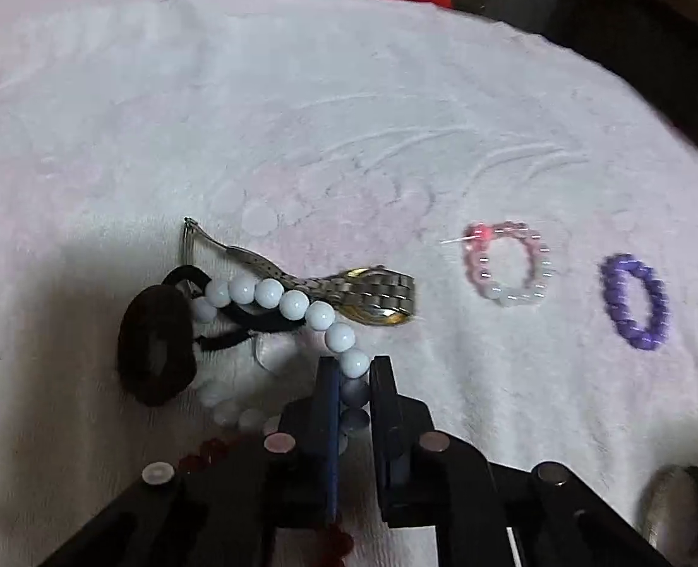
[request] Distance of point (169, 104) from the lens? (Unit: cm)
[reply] 20.9
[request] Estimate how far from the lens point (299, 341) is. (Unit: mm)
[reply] 141
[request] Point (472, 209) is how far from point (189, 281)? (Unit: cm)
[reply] 13.6
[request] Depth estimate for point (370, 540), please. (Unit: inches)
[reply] 4.1
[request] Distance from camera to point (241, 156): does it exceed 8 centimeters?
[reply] yes
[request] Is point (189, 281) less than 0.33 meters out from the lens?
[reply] yes
